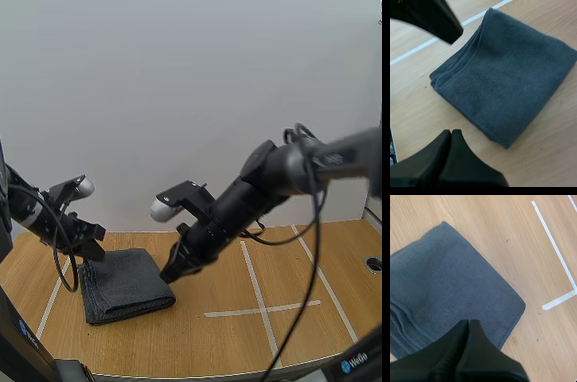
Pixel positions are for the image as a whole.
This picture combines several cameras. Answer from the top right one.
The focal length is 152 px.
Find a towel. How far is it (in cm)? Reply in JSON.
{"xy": [511, 74], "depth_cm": 24.2}
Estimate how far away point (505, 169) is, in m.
0.215
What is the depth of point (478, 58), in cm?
26.3
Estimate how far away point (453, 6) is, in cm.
36.9
